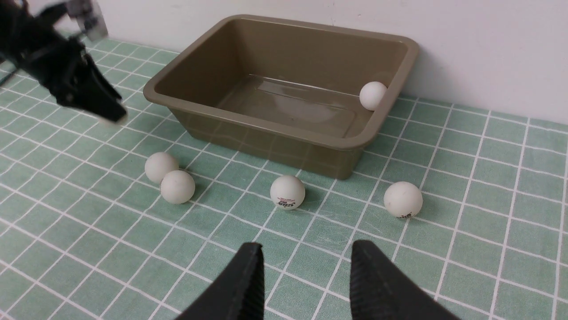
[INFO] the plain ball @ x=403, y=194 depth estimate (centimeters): 42.4
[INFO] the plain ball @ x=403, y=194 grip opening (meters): 0.040
